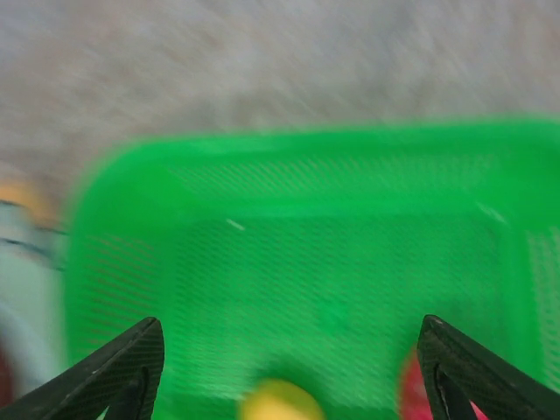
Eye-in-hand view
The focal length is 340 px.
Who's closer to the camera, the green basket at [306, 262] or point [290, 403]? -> The nearer one is point [290, 403].
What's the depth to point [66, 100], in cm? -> It's roughly 38.6 cm from the lens.
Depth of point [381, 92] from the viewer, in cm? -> Approximately 33.0 cm.
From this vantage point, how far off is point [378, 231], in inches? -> 12.0 in, roughly.
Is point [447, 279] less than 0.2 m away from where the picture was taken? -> no
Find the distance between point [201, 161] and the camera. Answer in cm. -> 25.2 cm, roughly.
